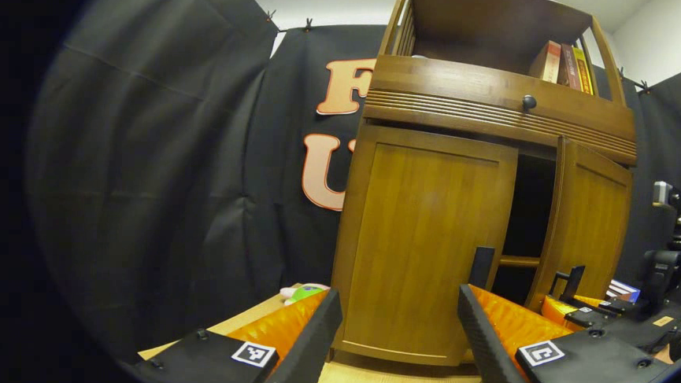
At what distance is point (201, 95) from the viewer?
3.121ft

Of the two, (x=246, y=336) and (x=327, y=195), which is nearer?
(x=246, y=336)

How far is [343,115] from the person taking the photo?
116.8 cm

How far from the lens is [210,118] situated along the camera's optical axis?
3.402 ft

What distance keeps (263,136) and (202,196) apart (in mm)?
468

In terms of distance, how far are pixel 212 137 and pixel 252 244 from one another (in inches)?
24.94

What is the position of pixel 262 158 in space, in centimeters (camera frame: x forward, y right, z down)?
(125.6, -41.0, -18.5)

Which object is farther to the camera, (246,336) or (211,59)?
(211,59)

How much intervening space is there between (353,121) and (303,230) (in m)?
0.650

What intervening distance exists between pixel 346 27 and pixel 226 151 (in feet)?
3.432

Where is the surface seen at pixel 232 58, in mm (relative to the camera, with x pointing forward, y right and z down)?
(1065, -615, -755)

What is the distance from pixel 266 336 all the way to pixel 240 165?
4.123 ft

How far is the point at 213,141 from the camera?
3.550ft

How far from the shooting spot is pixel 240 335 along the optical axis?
90 millimetres

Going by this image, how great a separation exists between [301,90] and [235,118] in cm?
38.4

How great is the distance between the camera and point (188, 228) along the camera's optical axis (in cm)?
97.6

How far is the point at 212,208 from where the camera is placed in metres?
1.099

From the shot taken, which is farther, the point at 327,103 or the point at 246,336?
the point at 327,103

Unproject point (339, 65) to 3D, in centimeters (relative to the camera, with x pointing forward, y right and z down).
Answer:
(118.2, -3.7, -74.8)

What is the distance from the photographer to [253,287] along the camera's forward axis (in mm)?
1222

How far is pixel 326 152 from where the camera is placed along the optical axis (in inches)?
46.78
